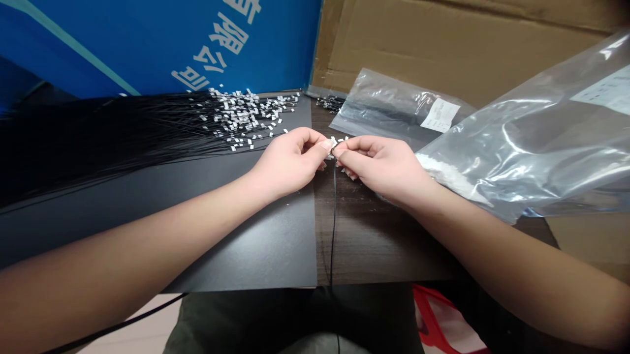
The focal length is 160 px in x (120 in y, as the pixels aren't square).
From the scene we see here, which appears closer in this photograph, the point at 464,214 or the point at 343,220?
the point at 464,214

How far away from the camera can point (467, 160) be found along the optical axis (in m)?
0.272

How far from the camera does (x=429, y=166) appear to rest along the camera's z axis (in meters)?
0.258

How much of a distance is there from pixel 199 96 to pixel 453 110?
1.474ft

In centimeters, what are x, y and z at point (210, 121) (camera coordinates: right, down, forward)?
(-16.5, -12.4, 26.1)

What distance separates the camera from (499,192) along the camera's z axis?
9.13 inches

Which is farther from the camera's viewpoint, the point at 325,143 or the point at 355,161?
the point at 325,143

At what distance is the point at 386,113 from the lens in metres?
0.298

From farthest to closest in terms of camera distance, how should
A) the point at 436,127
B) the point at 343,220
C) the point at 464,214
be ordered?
the point at 436,127 > the point at 343,220 > the point at 464,214

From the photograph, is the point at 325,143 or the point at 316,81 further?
the point at 316,81

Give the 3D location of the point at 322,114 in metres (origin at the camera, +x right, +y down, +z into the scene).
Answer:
(0.027, -0.179, 0.333)

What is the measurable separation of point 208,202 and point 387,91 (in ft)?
1.188

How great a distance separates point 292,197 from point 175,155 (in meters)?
0.204

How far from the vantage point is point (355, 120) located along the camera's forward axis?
1.029 ft

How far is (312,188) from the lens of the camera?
241mm

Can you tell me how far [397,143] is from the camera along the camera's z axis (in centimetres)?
17.4

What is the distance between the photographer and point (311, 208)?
0.225 metres

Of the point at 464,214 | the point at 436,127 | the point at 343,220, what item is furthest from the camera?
the point at 436,127

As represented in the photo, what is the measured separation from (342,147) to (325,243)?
168mm

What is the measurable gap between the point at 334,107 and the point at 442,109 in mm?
201

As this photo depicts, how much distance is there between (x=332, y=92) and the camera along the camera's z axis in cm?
33.4

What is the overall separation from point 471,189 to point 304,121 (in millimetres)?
327

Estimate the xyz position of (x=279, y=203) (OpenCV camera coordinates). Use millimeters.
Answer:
(-41, 48, 219)
